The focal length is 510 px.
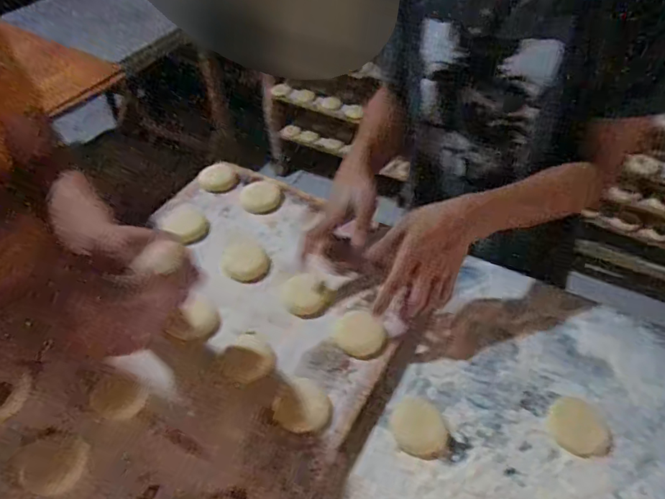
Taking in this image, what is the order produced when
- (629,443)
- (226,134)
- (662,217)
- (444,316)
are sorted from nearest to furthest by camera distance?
(629,443) → (444,316) → (662,217) → (226,134)

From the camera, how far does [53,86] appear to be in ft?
3.647

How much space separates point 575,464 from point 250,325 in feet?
1.349

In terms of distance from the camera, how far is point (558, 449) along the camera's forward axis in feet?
1.808

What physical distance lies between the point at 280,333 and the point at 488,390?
0.883 feet

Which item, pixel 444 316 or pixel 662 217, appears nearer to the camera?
pixel 444 316

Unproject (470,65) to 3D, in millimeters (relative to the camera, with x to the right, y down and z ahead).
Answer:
(195, -260, 706)

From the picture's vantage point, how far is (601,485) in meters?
0.521

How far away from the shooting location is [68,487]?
518 mm

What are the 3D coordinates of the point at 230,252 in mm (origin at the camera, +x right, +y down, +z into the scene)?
(-146, 5, 731)

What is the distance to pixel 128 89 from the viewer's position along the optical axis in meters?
1.462

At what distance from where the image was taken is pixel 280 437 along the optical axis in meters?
0.552

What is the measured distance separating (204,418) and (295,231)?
28.8 centimetres

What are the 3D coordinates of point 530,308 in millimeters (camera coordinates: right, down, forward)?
(264, 78, 666)

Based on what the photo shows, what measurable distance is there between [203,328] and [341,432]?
0.210m

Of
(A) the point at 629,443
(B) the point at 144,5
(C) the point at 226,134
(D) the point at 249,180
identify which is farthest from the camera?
(C) the point at 226,134

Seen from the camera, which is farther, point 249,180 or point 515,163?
point 249,180

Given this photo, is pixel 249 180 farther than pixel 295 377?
Yes

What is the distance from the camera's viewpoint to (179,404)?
57.7 centimetres

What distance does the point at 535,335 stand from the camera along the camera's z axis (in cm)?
64.3

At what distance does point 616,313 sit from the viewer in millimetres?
656

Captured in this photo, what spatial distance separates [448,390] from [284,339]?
21.5 cm

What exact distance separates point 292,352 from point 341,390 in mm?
84
